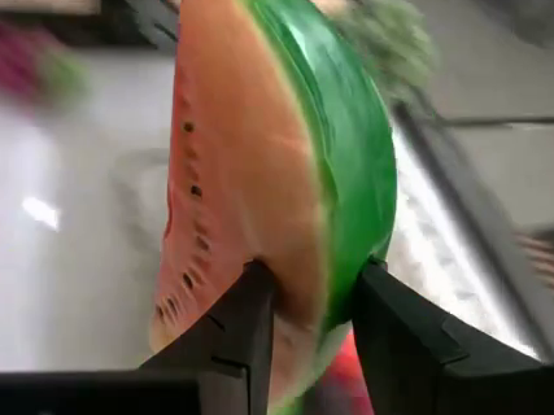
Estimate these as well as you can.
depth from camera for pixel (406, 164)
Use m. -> 0.531 meters
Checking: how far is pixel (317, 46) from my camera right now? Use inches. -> 3.5 inches
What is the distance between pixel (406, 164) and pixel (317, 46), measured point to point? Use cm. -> 47.0 centimeters
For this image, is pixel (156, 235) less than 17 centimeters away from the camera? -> no
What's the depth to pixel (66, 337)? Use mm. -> 328 millimeters
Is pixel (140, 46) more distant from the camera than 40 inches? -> no
